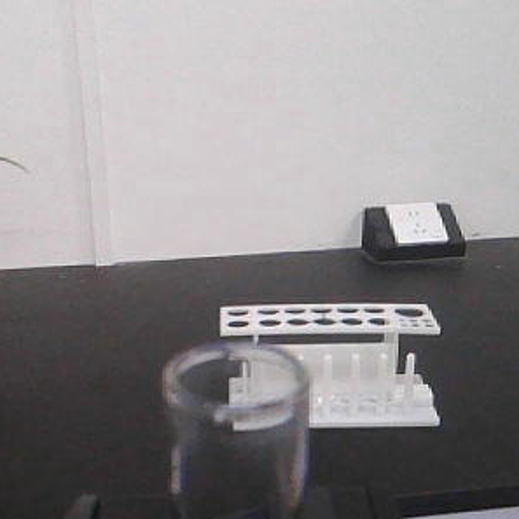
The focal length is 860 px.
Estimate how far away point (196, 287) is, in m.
1.261
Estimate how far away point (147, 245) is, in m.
1.380
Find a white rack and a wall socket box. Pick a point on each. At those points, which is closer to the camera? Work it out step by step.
White rack: pixel (359, 390), depth: about 89.9 cm
Wall socket box: pixel (401, 229), depth: about 137.9 cm
Depths: 89.9 < 137.9
Closer to the camera: white rack
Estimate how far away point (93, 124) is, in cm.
129.2
